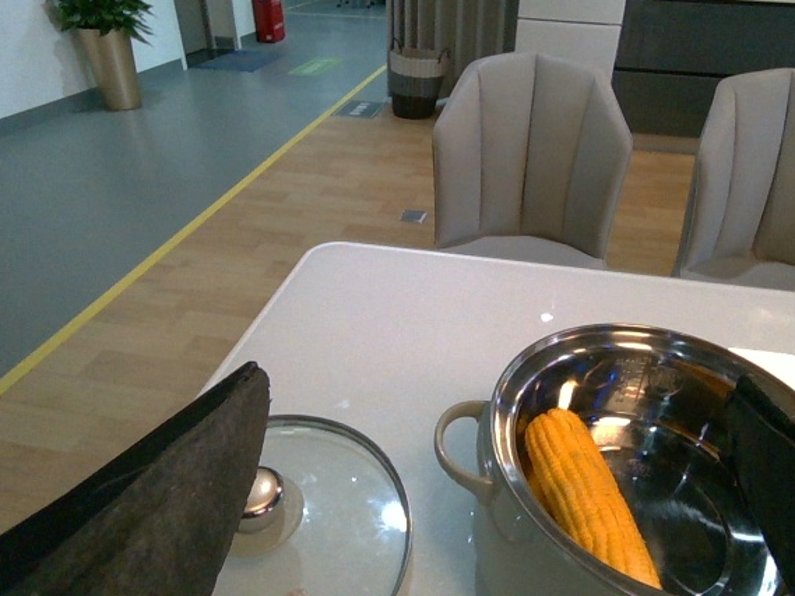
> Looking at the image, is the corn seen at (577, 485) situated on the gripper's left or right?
right
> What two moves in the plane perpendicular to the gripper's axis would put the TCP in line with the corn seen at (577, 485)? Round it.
8 centimeters right, 24 centimeters down
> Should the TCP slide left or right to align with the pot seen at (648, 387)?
right
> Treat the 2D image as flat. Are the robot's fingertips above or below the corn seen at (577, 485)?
above
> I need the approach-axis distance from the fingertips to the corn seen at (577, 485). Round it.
17 centimeters
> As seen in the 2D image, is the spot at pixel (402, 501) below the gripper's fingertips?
yes
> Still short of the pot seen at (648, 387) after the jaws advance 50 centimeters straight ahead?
no
